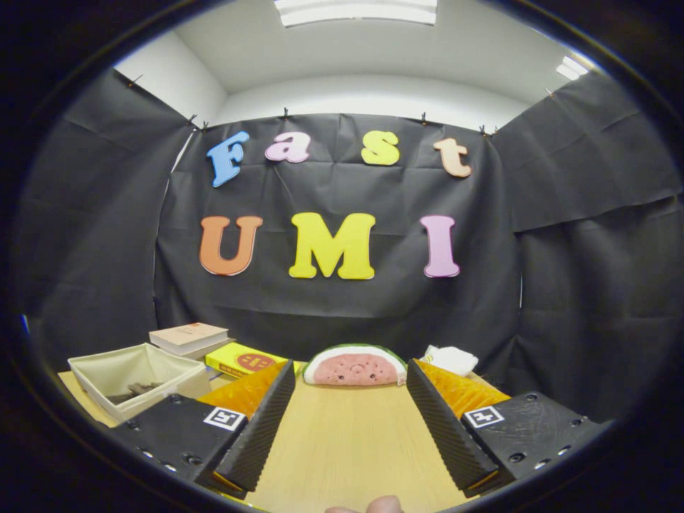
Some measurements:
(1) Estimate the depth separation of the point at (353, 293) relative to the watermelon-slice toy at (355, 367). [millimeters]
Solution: 354 mm
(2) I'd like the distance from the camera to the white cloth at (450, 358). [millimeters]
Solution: 529 mm
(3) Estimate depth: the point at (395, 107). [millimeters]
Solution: 1044 mm
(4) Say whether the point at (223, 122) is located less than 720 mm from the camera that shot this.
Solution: Nope
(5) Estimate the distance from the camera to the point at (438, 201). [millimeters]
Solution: 969 mm
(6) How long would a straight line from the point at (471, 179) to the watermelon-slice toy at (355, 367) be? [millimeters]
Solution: 1073 mm
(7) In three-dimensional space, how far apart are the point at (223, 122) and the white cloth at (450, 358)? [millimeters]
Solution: 1850 mm
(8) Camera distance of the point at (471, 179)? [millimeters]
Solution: 954 mm
